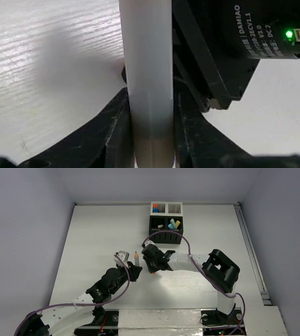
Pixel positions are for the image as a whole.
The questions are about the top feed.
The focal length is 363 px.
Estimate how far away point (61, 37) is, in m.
0.259
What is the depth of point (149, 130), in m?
0.113
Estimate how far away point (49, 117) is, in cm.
23.6
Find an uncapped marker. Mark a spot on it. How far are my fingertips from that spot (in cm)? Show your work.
Where the fingertips would meet: at (155, 97), depth: about 14.9 cm
Uncapped marker: at (147, 43), depth: about 9.8 cm
Forward = object depth - fingertip depth = 9.8 - 14.9 = -5.1 cm
Right of the fingertips: about 0.0 cm
Down from the fingertips: about -2.0 cm
Straight-line distance = sqrt(forward^2 + right^2 + down^2) = sqrt((-5.1)^2 + 0.0^2 + (-2.0)^2) = 5.5 cm
